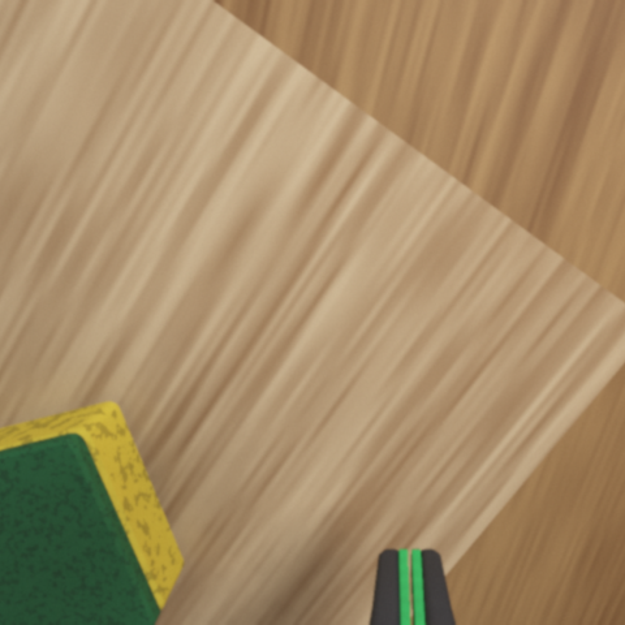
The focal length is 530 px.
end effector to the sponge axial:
2.8 cm
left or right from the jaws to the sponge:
left
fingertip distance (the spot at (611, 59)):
14.5 cm
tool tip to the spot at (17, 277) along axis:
7.6 cm
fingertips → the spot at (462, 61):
13.2 cm
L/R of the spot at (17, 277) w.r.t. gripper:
left
